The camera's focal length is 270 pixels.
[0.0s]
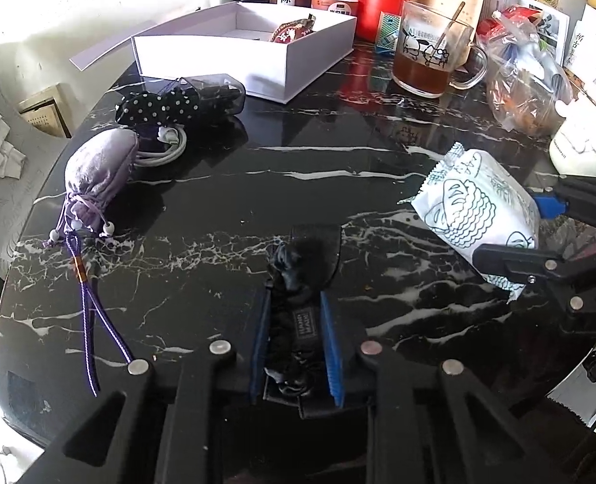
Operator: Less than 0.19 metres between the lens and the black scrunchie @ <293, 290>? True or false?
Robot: True
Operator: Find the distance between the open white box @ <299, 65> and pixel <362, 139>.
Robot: 0.095 metres
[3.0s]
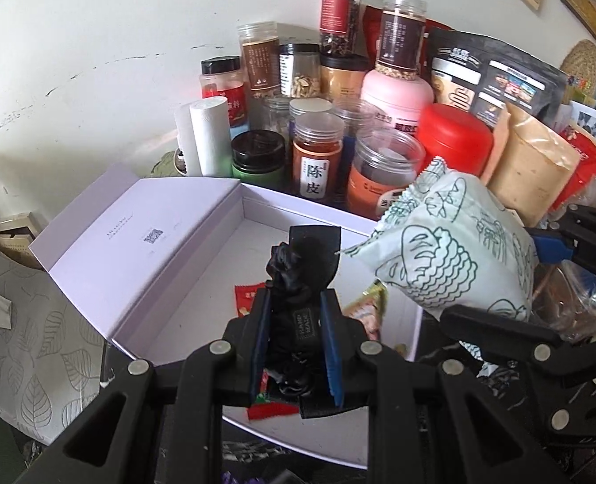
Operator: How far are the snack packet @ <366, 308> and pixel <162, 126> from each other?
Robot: 0.444 metres
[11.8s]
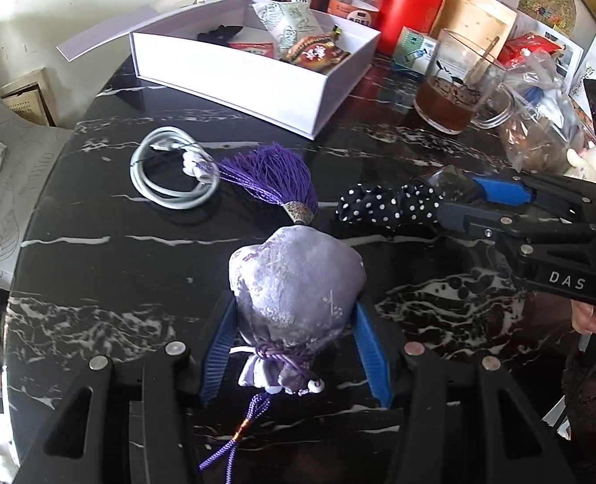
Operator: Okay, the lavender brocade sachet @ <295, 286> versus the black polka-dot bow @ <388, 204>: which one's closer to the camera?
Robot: The lavender brocade sachet
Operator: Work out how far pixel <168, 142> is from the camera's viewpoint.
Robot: 0.177 metres
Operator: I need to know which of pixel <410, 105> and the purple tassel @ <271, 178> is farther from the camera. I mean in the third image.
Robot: Pixel <410, 105>
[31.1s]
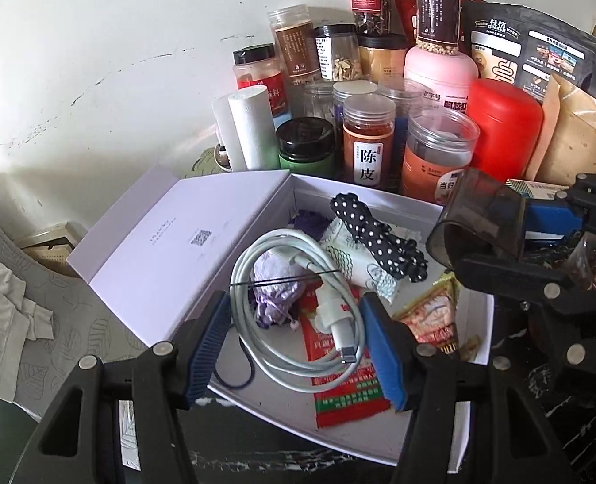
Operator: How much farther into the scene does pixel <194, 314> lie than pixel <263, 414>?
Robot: 0.044 metres
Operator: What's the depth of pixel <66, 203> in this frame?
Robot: 0.492 metres
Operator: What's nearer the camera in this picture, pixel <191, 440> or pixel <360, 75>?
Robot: Pixel <191, 440>
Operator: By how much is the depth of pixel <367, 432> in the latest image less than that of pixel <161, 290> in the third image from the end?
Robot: 0.055 metres
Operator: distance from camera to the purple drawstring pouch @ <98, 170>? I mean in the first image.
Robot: 0.126 metres
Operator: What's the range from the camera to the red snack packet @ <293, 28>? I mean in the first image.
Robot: 0.223 metres
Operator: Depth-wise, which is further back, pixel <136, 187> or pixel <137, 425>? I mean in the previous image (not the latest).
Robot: Pixel <136, 187>
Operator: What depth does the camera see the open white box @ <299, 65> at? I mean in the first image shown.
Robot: 0.216 metres
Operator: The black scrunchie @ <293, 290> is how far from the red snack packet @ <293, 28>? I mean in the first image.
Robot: 0.265 metres
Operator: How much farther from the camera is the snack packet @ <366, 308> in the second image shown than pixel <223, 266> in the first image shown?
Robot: 0.073 metres
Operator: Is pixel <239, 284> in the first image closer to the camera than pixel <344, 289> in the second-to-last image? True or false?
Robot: False
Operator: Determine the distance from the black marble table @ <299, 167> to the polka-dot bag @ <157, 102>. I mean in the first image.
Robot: 0.116 metres
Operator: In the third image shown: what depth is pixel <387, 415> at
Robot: 0.125 metres
